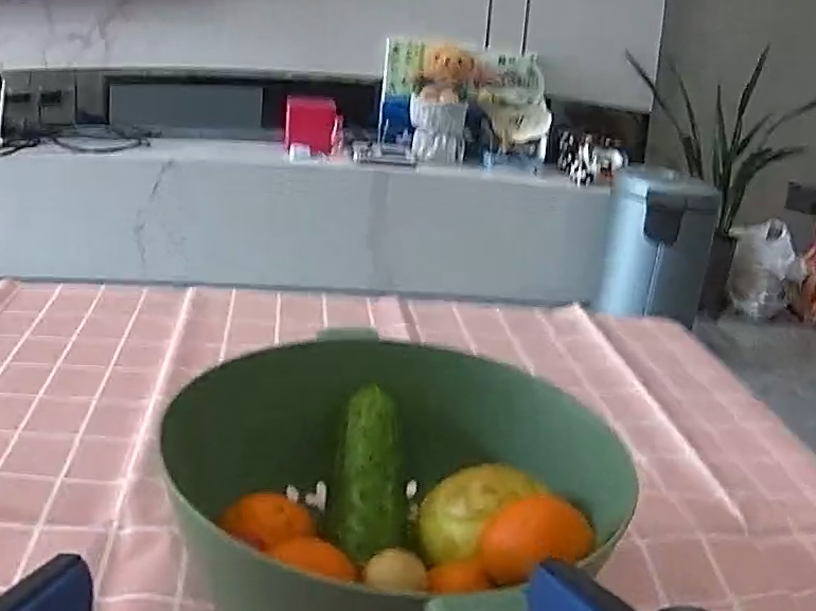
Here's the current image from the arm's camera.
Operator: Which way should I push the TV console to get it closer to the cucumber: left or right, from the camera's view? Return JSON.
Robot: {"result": "right"}
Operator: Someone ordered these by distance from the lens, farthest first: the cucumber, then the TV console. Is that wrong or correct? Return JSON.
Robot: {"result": "wrong"}
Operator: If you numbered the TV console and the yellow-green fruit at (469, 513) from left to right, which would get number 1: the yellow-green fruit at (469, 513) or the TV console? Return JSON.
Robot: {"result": "the TV console"}
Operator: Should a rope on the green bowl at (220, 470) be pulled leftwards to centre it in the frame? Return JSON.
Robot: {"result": "no"}
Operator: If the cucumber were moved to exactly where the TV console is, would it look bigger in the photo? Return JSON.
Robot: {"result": "no"}
